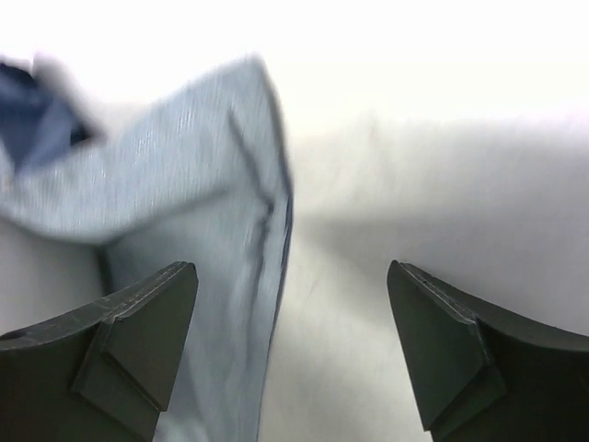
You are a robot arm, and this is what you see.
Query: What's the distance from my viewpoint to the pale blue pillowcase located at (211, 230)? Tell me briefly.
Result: It's 22.4 centimeters away.
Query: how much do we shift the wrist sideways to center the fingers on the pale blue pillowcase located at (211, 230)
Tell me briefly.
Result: 4.7 centimeters to the left to line up with the pale blue pillowcase located at (211, 230).
